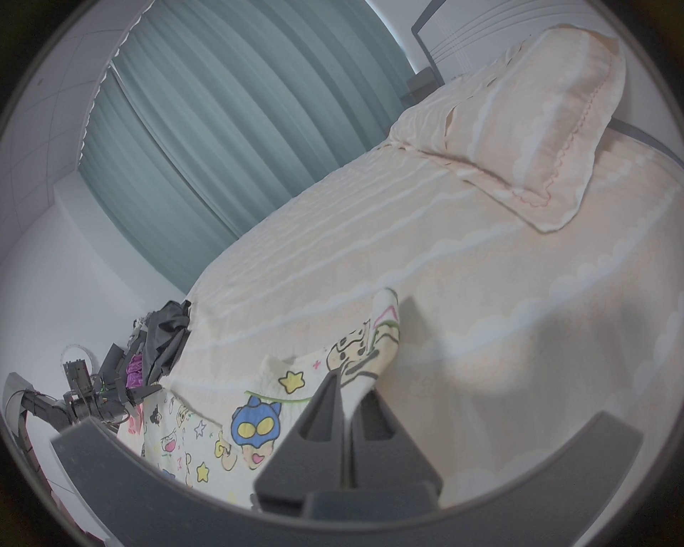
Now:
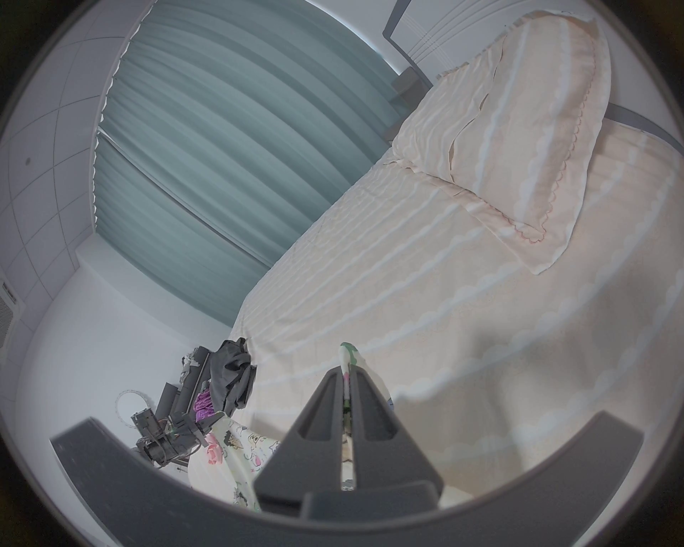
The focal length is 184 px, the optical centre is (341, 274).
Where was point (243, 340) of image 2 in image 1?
[188, 303]
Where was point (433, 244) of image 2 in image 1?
[411, 204]
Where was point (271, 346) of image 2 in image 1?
[210, 310]
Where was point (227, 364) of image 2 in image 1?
[161, 323]
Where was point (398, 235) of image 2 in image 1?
[373, 199]
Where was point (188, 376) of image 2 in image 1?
[136, 340]
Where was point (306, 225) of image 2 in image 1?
[284, 200]
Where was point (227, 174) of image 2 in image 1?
[218, 132]
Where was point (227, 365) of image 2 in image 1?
[161, 325]
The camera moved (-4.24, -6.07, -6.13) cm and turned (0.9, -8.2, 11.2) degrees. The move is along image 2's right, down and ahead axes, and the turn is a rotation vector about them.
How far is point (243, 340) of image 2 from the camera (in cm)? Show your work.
Same point in image 1: (188, 303)
Lens distortion: too large to triangulate
Estimated depth ≈ 72.9 cm
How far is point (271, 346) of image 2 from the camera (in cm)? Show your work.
Same point in image 1: (210, 310)
Lens distortion: too large to triangulate
Estimated depth ≈ 53.0 cm
